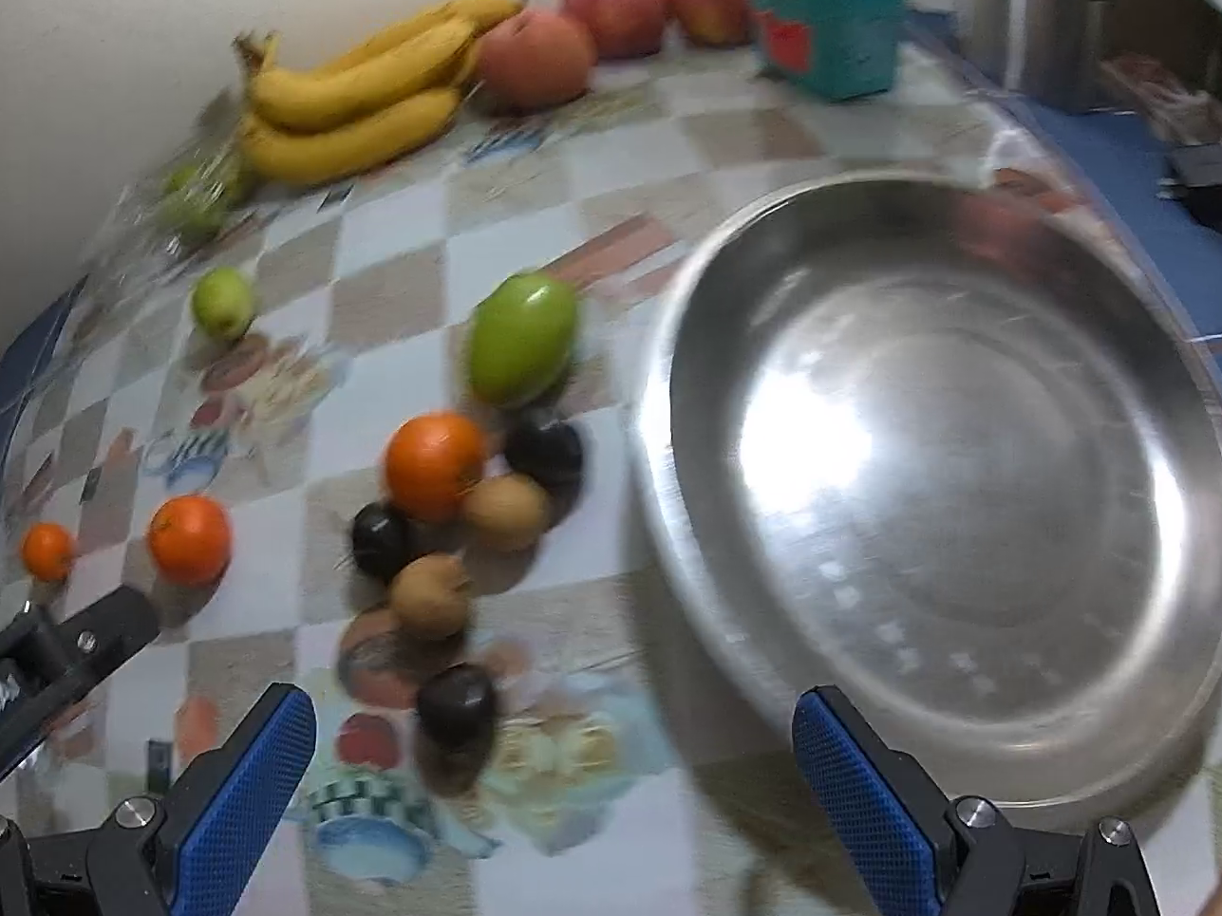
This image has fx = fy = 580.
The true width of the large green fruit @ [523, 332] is 3.6 cm.
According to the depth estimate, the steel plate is 16.3 cm from the camera.
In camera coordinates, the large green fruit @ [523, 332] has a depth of 18.9 cm.
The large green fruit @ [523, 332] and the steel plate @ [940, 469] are 15.0 cm apart.
